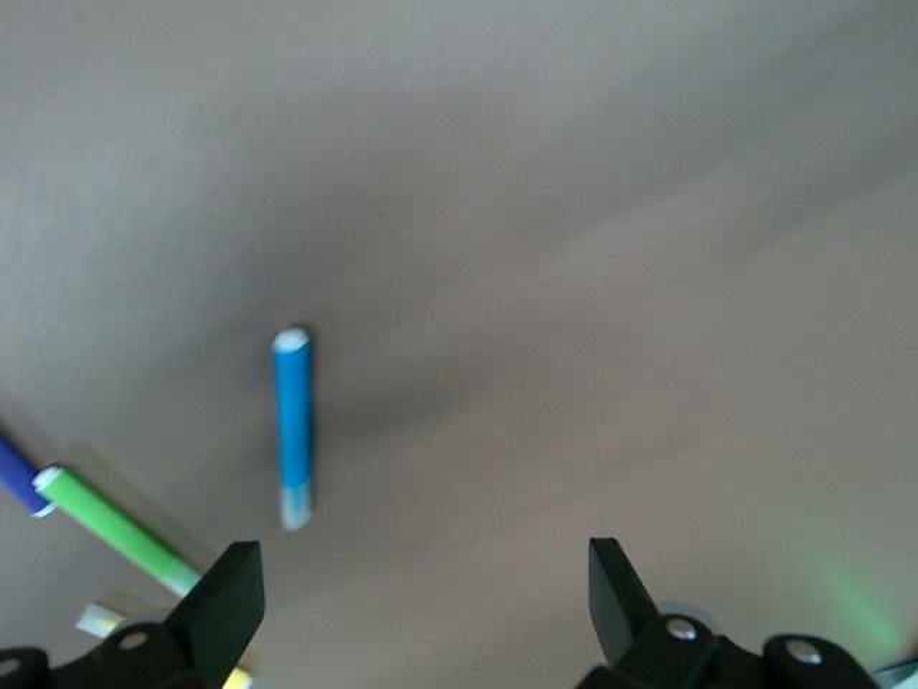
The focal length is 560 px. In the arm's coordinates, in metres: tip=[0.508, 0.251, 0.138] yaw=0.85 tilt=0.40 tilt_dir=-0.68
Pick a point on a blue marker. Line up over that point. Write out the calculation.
Blue marker: pixel (293, 427)
Going straight down, the gripper lands at: (432, 327)
Offset right in the picture ≈ -0.078 m
Offset up in the picture ≈ -0.052 m
Picture right, in the arm's axes = (cos(yaw), sin(yaw)) = (cos(0.85), sin(0.85)) = (0.660, 0.751)
Picture up, in the arm's axes = (-sin(yaw), cos(yaw)) = (-0.751, 0.660)
Move = offset right × picture right + offset up × picture up = -0.078 × (0.660, 0.751) + (-0.052) × (-0.751, 0.660) = (-0.012, -0.093) m
Target = tip + move = (0.508, 0.251) + (-0.012, -0.093) = (0.496, 0.158) m
Length of the move = √((-0.012)² + (-0.093)²) = 0.094 m
Lined up before the move (within 0.02 m)? 0.094 ≥ 0.02, so no
